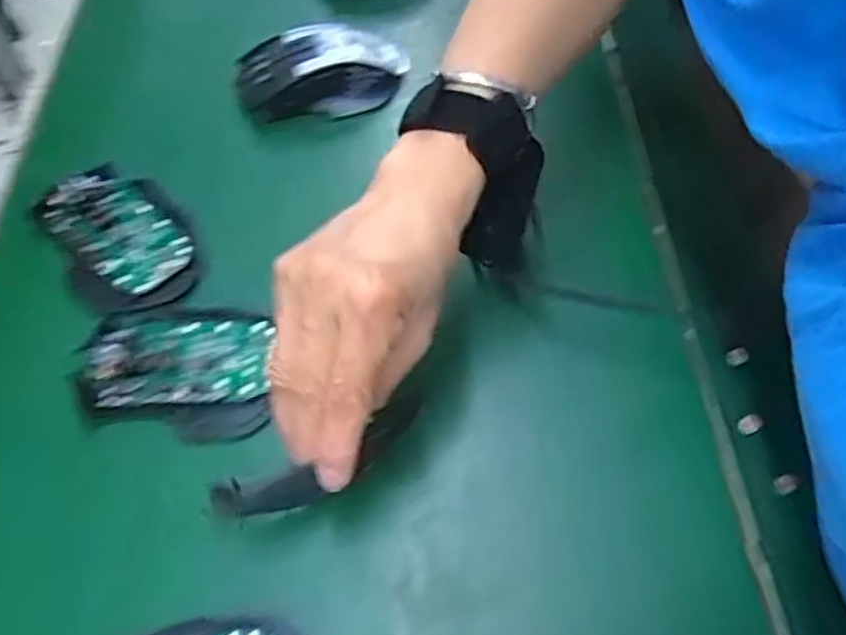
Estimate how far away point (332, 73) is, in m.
0.507
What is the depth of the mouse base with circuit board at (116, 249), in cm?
44.0
